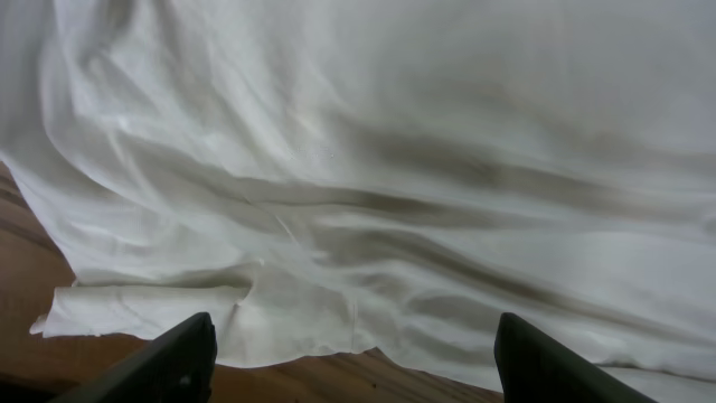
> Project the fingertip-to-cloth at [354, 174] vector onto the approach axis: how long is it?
6.7 centimeters
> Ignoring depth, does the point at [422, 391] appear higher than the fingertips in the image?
no
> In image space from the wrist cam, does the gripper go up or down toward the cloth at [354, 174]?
up
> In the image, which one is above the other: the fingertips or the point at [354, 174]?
the point at [354, 174]
